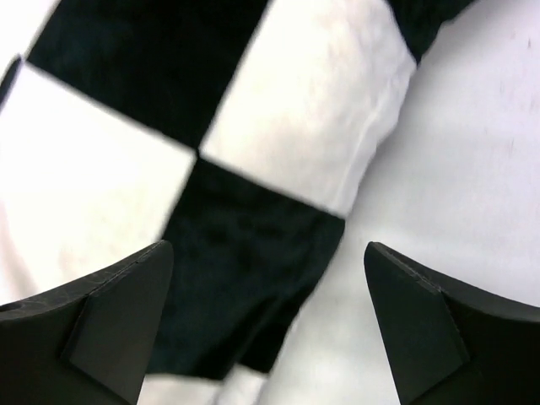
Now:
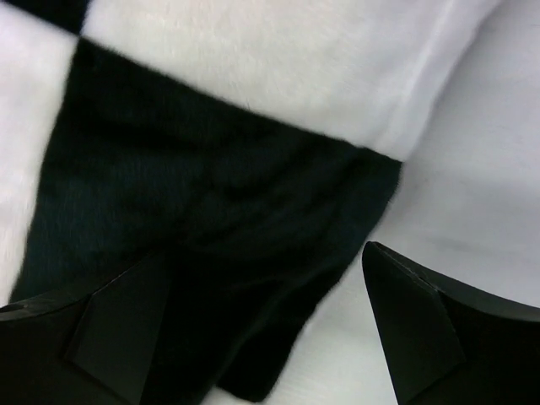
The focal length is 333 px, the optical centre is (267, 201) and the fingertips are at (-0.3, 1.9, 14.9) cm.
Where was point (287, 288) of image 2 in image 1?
[281, 301]
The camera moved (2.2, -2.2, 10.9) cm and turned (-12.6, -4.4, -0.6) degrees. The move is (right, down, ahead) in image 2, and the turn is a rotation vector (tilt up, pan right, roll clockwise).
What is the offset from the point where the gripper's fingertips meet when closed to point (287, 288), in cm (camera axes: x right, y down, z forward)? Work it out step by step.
Same point in image 1: (281, 301)
Lens distortion: small
Without the rotation = (281, 301) rotated by (12.6, 4.4, 0.6) degrees = (305, 226)
Disparity in y = 226 - 288 = -62 px
Pixels from centre = 226 - 201 = 25 px
Depth = (focal length * move down - pixels from centre * move ahead) / disparity = (333 * (-2.2) - 25 * 10.9) / (-62) = (-732.6 - 272.5) / (-62) = -1005.1 / (-62) = 16.2 cm
Right of the camera = (x - centre x) * depth / focal length = (287 - 267) * 16.2 / 333 = 1.0 cm
Down from the camera = (y - centre y) * depth / focal length = (288 - 201) * 16.2 / 333 = 4.2 cm
Offset = (right, down, depth) - fingertips = (1.0, 4.2, 16.2) - (-0.3, 1.9, 14.9) = (1.3, 2.3, 1.3) cm
Would closing now pinch that exact spot? no
